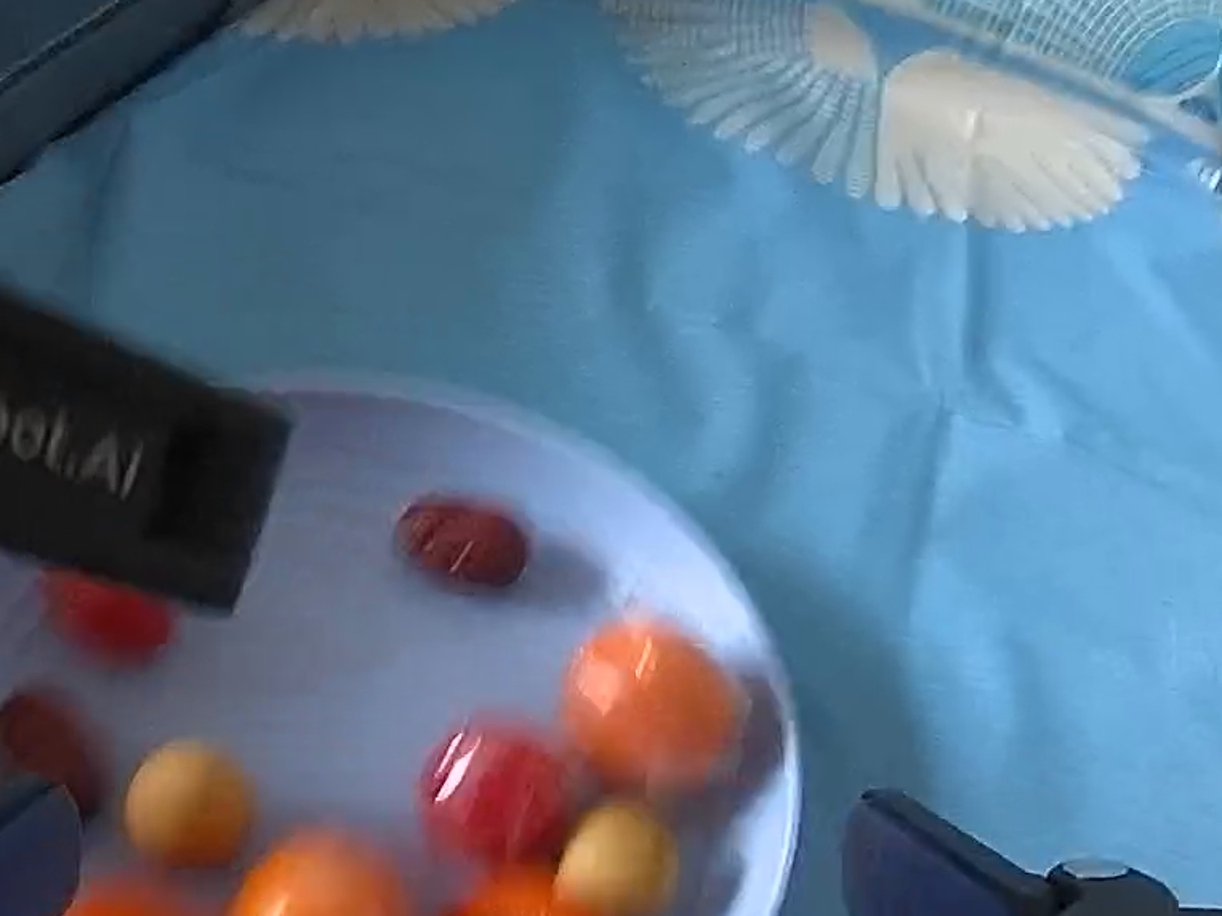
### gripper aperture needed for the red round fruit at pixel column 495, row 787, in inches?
~1.2 in

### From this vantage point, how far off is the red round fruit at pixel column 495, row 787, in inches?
~9.3 in

